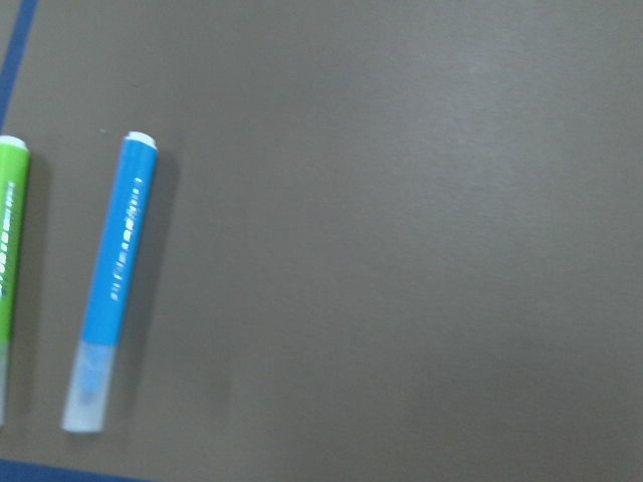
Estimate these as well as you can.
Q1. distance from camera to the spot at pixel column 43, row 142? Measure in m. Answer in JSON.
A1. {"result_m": 0.236}

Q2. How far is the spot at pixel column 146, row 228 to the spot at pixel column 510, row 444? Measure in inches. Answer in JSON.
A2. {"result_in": 7.2}

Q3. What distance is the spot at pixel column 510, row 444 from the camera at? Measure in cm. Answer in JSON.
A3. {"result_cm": 18.5}

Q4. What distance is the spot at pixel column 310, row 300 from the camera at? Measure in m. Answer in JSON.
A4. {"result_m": 0.205}

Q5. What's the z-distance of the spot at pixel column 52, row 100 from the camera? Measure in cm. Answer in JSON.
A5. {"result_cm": 24.2}

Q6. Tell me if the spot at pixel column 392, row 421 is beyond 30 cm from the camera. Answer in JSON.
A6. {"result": false}

